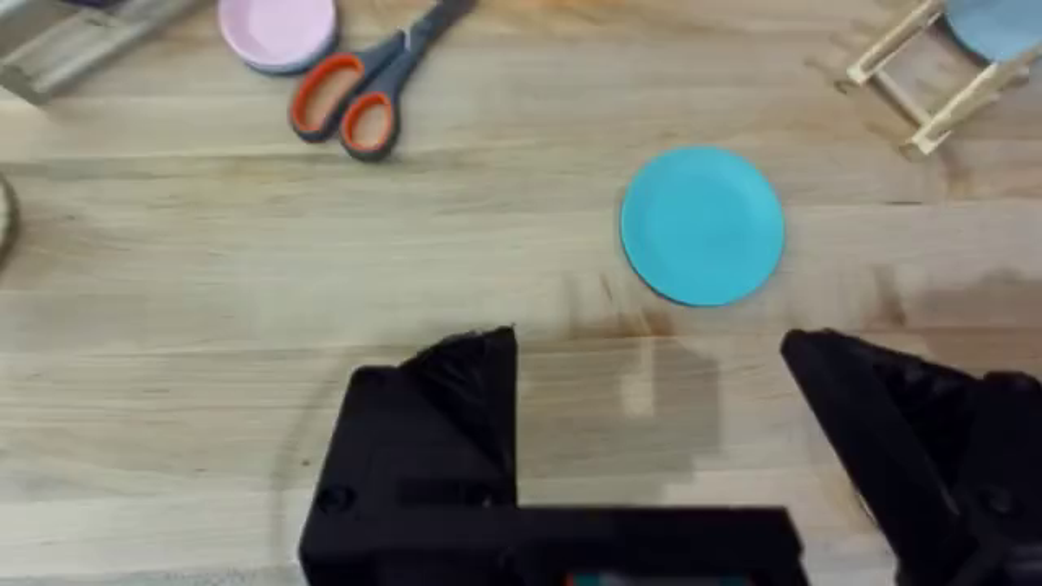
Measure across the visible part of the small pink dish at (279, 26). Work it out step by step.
Actual span ≈ 7.8 cm
Edge pixels: (223, 37), (336, 37)
Apparent span = 336 - 223 = 113 px
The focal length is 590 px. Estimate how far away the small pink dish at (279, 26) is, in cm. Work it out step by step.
Depth = focal length · actual span / apparent span = 590 · 7.8 / 113 = 40.7 cm
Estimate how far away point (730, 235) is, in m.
0.416
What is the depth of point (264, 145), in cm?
42.0
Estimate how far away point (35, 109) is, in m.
0.419
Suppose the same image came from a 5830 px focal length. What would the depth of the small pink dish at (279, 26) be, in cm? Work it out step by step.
Depth = focal length · actual span / apparent span = 5830 · 7.8 / 113 = 402.4 cm
